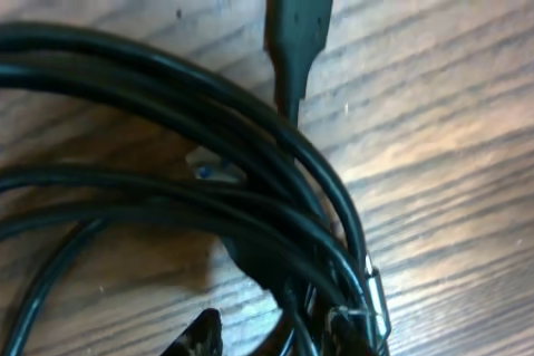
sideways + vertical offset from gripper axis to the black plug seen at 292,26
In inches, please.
right: 0.2 inches, up: 2.8 inches

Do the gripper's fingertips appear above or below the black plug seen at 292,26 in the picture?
below

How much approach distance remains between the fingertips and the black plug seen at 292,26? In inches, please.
roughly 1.0 inches

